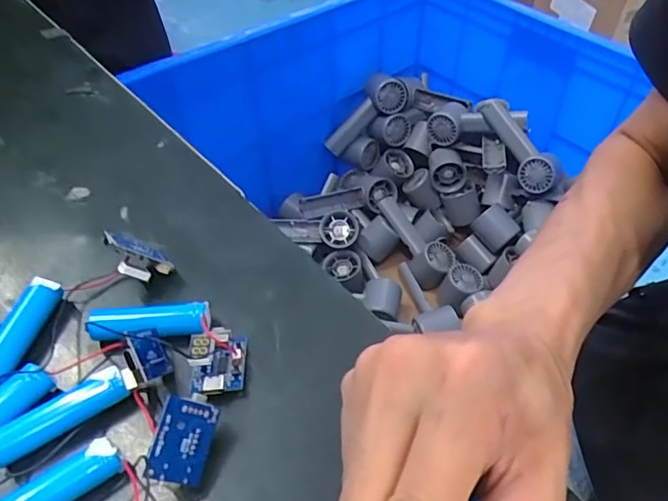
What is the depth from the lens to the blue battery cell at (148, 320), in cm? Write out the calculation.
Edges: (85, 325), (210, 317)
Actual span across the line of sight ≈ 5.8 cm
Span in pixels = √((210 - 85)² + (325 - 317)²) = 125 px
Focal length ≈ 520 px
Depth = focal length · actual span / span in pixels = 520 · 5.8 / 125 = 24.1 cm
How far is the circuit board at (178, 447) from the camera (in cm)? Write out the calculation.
Edges: (194, 400), (169, 482)
Actual span across the line of sight ≈ 3.2 cm
Span in pixels = √((194 - 169)² + (482 - 400)²) = 86 px
Depth = focal length · actual span / span in pixels = 520 · 3.2 / 86 = 19.3 cm
